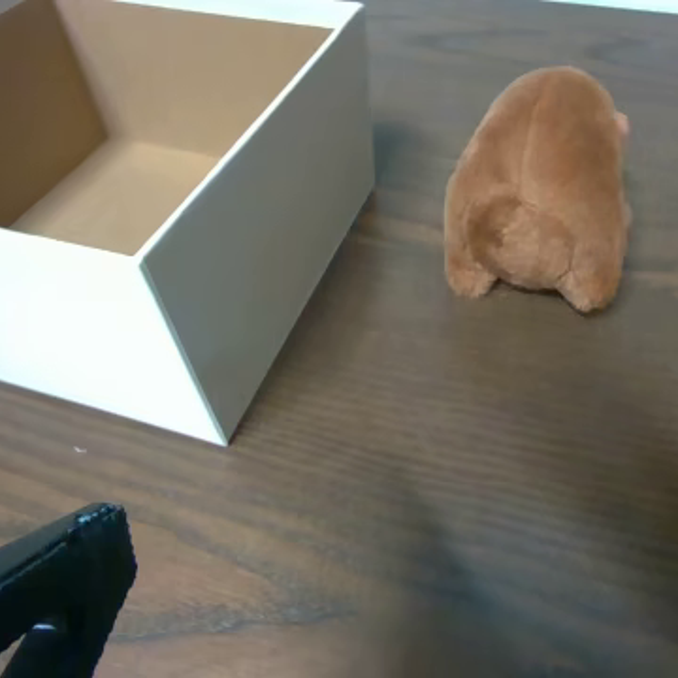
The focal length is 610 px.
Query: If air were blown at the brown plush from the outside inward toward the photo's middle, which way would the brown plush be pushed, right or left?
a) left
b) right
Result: a
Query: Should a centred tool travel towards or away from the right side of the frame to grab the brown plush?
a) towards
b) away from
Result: a
